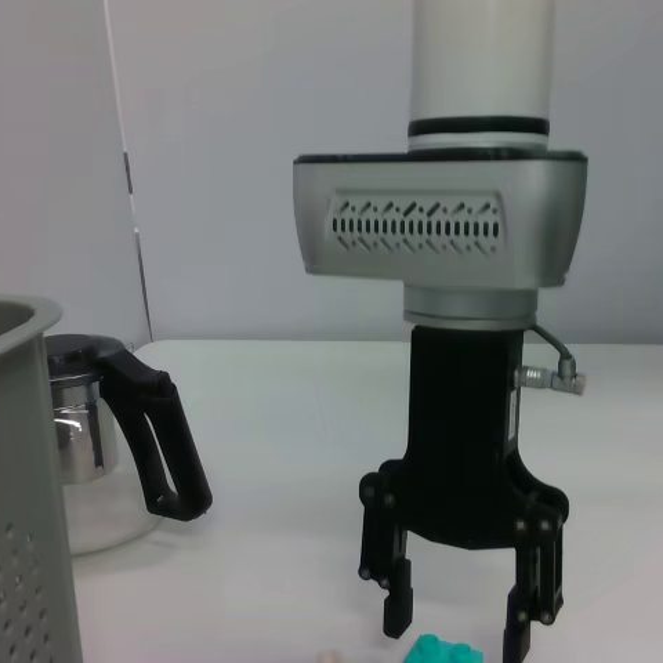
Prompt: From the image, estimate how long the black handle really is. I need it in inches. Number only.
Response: 4.2

